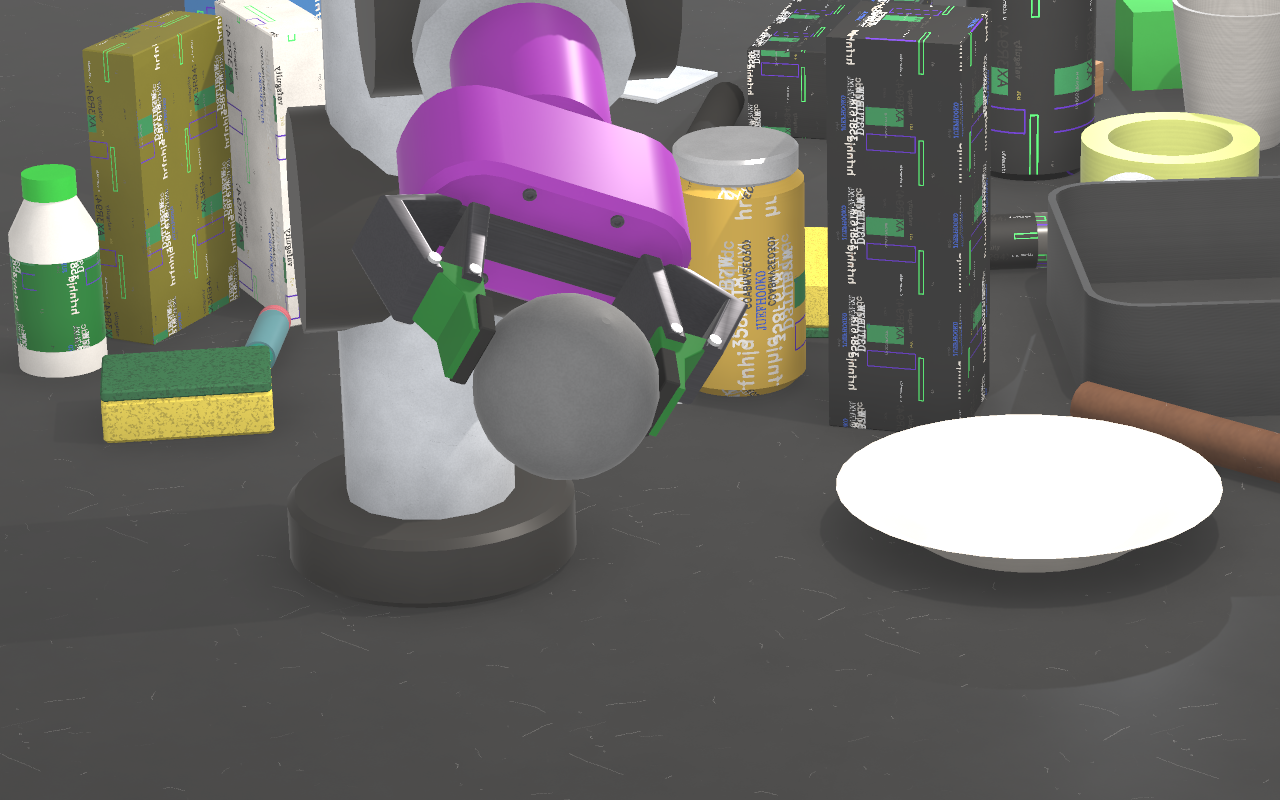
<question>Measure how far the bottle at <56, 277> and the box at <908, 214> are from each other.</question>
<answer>0.48m</answer>
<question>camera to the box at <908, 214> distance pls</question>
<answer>2.02m</answer>
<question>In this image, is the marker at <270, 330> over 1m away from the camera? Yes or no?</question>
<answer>yes</answer>
